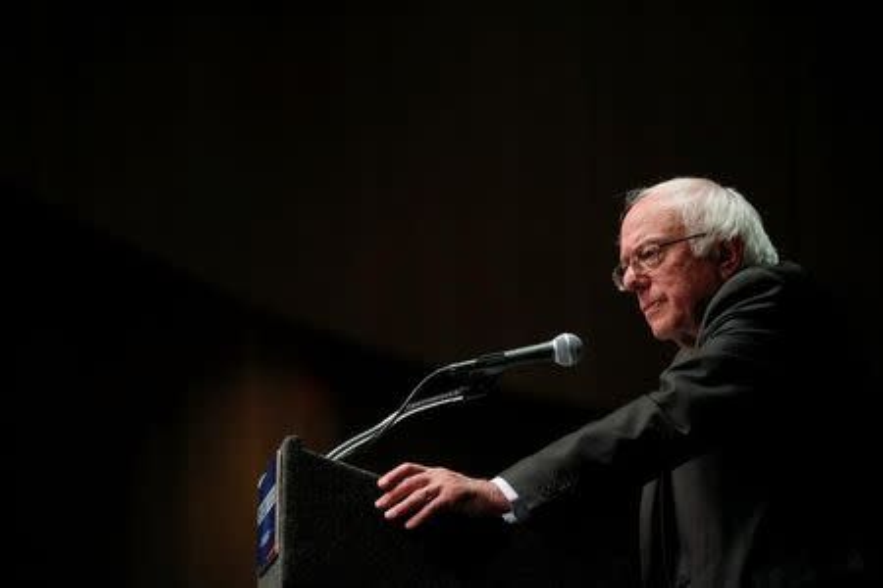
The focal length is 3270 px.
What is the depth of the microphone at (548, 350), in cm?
514.4
